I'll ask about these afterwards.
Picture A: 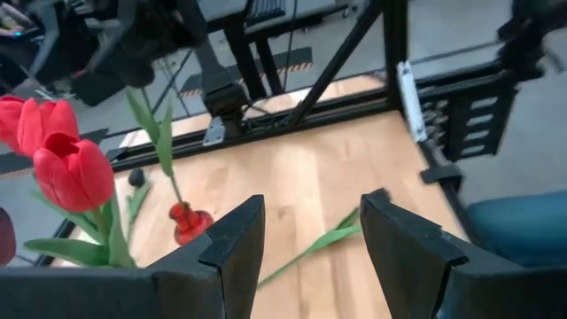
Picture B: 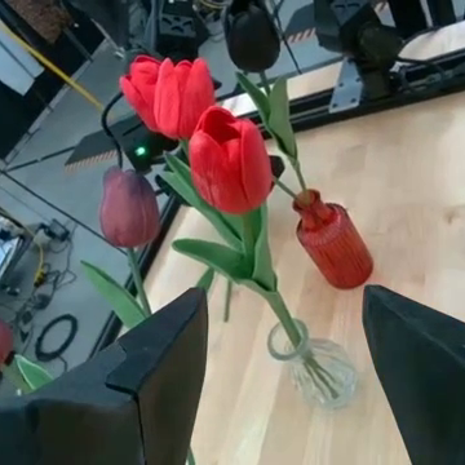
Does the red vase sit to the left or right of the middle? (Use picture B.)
Right
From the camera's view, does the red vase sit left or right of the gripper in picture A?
Left
